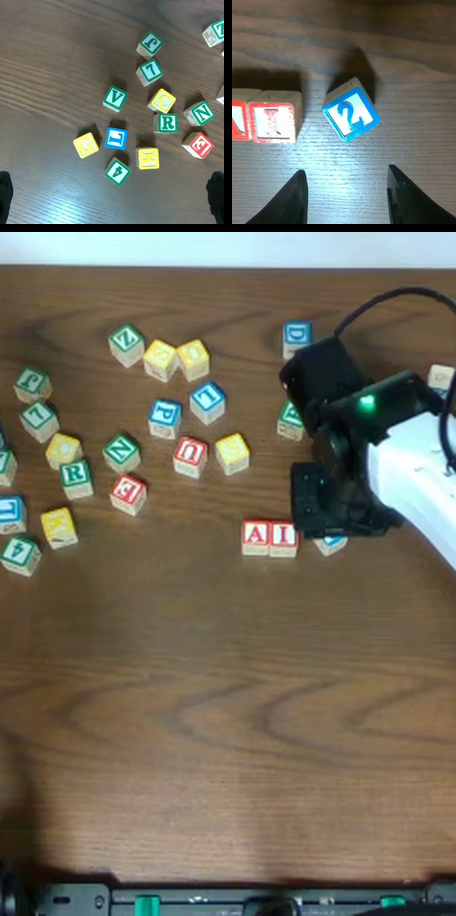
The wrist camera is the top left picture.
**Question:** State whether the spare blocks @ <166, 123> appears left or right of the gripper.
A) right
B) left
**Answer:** A

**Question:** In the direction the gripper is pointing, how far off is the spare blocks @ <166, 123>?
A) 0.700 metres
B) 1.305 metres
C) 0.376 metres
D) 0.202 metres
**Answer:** D

